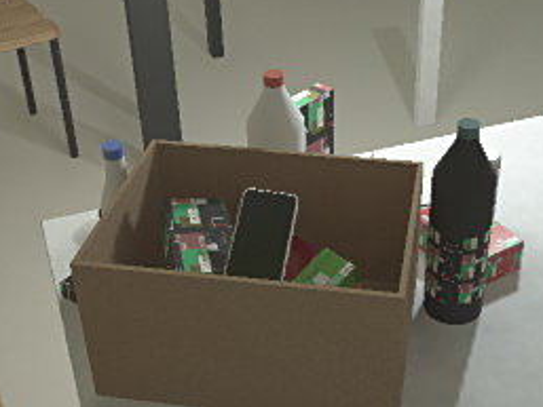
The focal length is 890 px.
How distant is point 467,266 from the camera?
47.95 inches

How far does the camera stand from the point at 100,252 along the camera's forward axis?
1.147 meters

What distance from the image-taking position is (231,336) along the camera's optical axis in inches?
42.83

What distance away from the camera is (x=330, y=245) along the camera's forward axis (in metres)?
1.347

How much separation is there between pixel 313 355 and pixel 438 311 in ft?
0.909

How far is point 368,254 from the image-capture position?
1.340 metres

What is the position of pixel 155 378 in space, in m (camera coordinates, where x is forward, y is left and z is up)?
(1.158, 0.148, -0.225)

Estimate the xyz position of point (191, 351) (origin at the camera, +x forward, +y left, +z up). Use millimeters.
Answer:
(1117, 99, -184)

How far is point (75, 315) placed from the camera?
1.336 m

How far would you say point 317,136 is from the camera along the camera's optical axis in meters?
1.567

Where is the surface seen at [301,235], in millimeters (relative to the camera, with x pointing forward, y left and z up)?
(1348, -46, -49)

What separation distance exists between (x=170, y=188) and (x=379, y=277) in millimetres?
347

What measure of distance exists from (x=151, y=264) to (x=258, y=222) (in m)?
0.244

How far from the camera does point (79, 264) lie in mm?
1075

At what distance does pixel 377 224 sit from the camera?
130.7 centimetres
